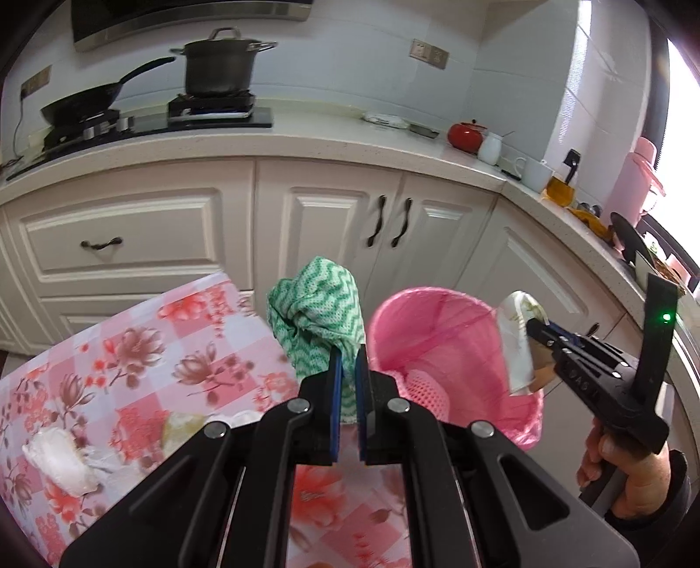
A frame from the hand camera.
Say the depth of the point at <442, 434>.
It's about 67 mm away.
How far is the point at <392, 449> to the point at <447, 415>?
Around 385 mm.
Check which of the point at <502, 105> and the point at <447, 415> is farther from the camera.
The point at <502, 105> sits farther back.
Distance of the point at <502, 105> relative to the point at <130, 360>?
Roughly 1272 mm.
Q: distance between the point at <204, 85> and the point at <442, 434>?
750 mm
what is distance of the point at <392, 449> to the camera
Its depth is about 64 mm.
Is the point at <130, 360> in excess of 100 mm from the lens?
yep
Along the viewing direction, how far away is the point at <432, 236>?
It's roughly 668 mm from the lens.
